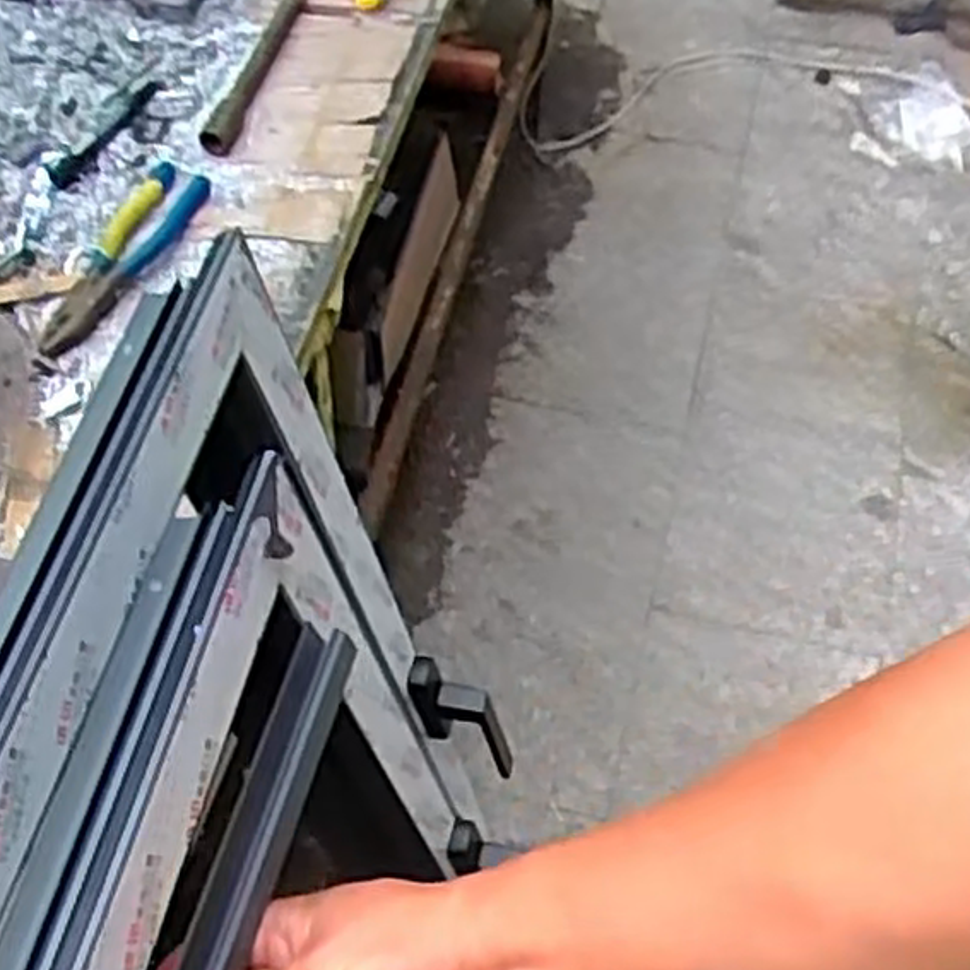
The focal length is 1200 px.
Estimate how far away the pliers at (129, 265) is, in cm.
91.0
